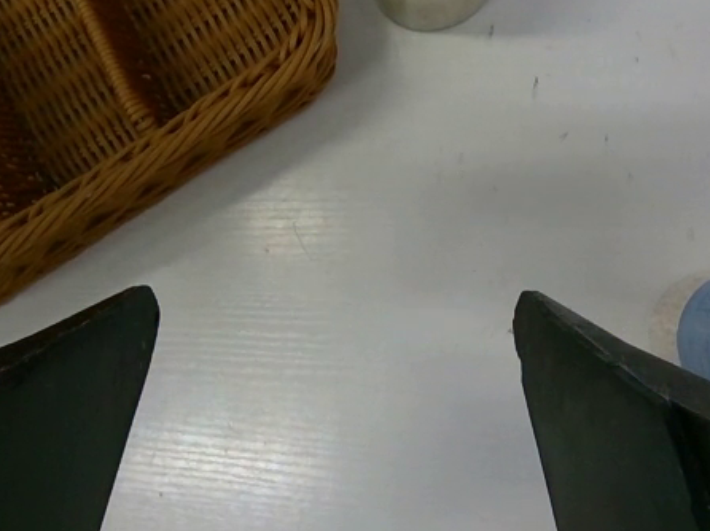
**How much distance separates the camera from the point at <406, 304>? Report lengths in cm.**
31.3 centimetres.

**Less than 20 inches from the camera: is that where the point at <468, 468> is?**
Yes.

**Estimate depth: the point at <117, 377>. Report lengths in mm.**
130 millimetres.

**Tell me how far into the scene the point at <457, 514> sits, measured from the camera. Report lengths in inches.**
12.0 inches.

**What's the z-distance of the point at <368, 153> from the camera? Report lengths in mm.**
319 millimetres.

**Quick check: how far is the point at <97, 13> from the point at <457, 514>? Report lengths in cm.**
29.2 centimetres.

